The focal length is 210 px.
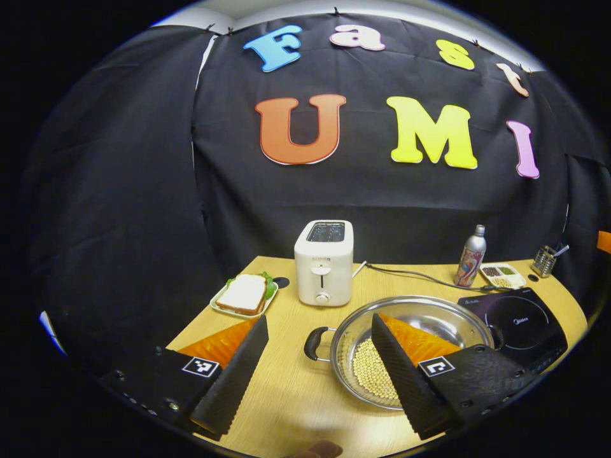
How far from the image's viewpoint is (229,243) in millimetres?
768

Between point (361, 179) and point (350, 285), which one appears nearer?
point (350, 285)

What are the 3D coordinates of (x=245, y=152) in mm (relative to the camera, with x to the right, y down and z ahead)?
(-219, -311, 663)

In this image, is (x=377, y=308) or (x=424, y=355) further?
(x=377, y=308)

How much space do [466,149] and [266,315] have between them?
0.87 m

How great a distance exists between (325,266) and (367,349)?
0.633ft

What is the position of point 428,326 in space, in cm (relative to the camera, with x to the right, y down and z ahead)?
(21.8, 20.2, 28.1)

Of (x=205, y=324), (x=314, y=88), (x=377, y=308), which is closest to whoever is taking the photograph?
(x=377, y=308)

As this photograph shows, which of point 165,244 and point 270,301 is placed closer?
point 270,301

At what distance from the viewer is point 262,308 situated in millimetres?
385

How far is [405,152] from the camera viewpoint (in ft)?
1.92

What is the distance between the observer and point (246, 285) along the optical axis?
43.1 cm

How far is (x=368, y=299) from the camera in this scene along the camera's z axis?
420mm

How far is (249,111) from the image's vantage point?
0.61 metres

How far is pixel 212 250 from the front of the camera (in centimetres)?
77.4

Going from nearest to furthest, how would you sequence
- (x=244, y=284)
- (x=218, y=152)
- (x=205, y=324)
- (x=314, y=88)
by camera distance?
(x=205, y=324)
(x=244, y=284)
(x=314, y=88)
(x=218, y=152)

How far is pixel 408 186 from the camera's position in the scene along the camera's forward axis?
0.61 meters

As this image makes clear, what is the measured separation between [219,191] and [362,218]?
0.53 meters

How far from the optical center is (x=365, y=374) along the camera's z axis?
8.75 inches

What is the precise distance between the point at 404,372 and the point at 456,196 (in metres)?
0.73

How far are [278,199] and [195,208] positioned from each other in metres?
0.33

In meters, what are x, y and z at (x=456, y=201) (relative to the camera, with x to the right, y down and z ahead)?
(0.533, -0.117, 0.577)

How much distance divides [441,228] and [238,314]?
0.70 meters
